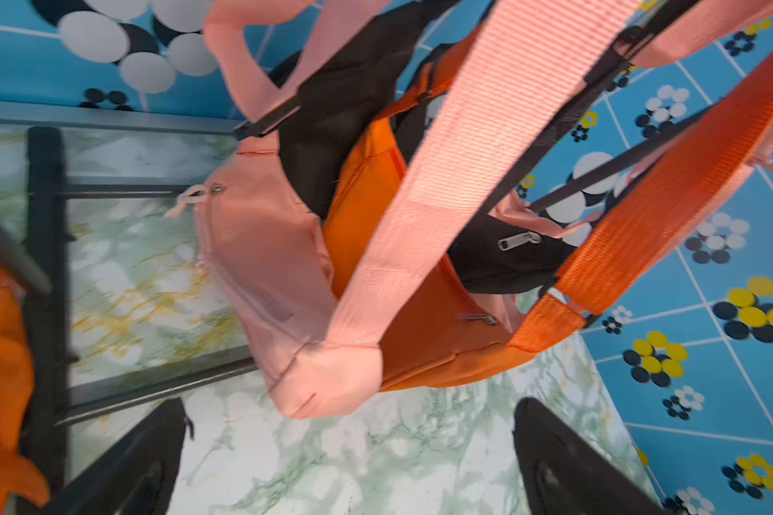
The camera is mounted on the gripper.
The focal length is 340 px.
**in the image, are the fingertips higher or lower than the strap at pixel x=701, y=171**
lower

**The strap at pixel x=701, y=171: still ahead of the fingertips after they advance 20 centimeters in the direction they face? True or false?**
false

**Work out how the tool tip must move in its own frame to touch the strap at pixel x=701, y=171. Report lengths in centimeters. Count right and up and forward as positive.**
[15.5, 4.0, 7.9]

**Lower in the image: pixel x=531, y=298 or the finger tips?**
the finger tips

